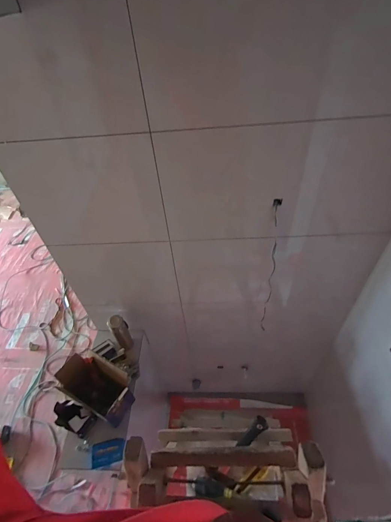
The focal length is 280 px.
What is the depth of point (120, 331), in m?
1.304
